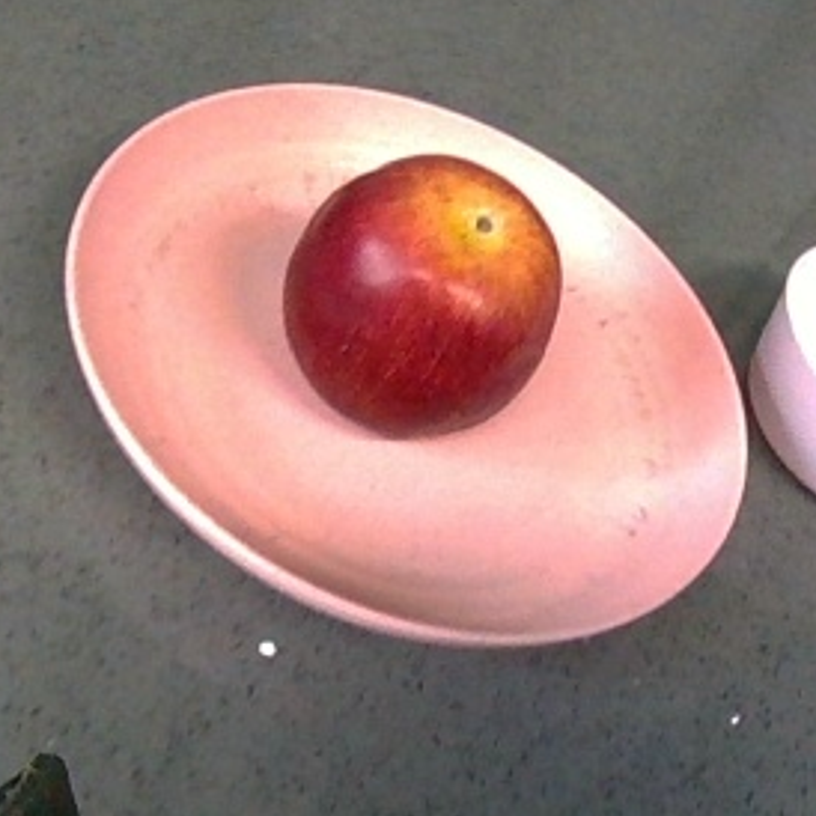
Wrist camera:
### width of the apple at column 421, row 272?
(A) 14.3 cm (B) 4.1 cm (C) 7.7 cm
(C) 7.7 cm

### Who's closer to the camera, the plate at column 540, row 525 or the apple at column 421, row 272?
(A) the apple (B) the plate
(A) the apple

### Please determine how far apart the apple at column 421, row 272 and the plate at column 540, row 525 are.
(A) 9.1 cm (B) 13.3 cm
(A) 9.1 cm

